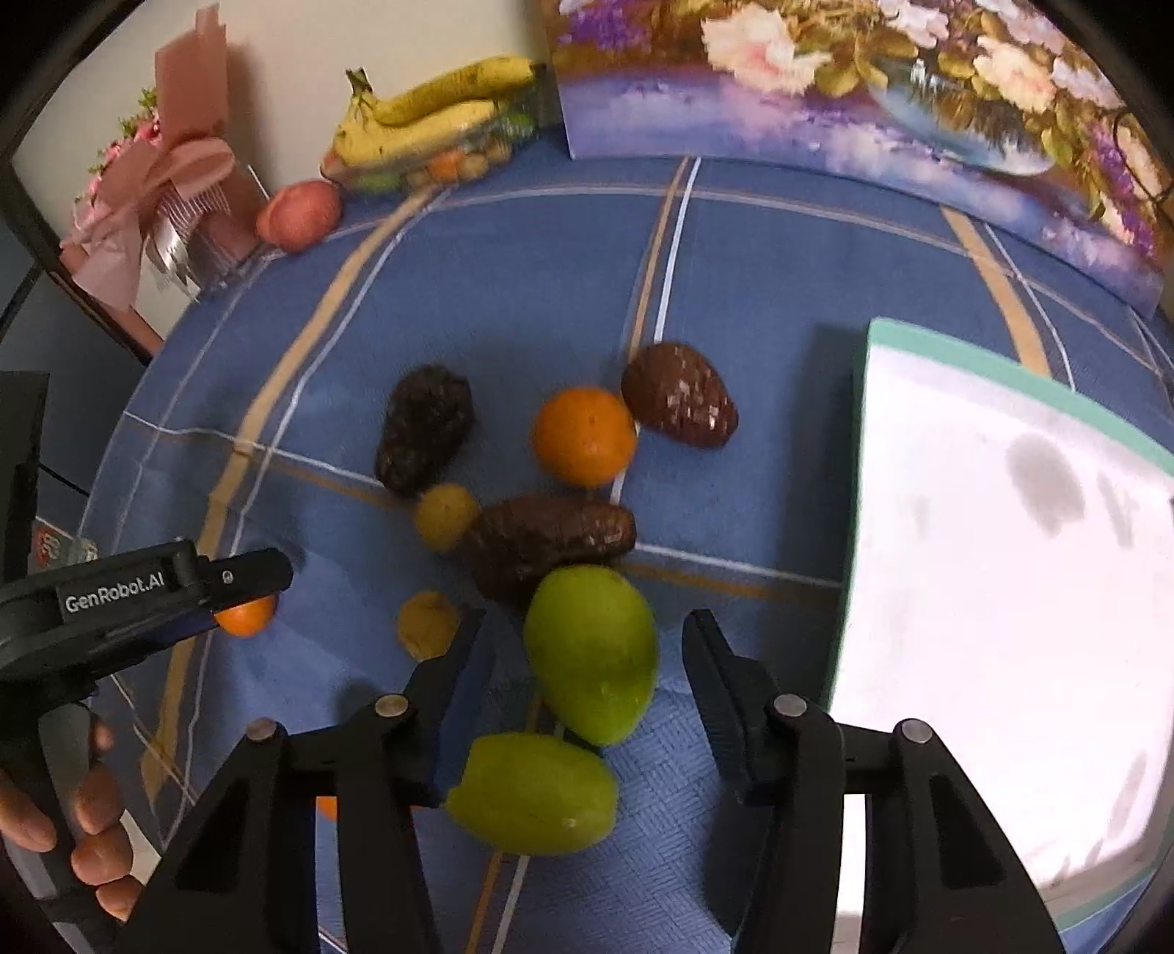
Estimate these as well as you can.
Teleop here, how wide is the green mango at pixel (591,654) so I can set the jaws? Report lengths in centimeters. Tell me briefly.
The width across the green mango at pixel (591,654) works out to 4 centimeters.
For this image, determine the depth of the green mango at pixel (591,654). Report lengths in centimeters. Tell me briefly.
The estimated depth of the green mango at pixel (591,654) from the camera is 11 centimeters.
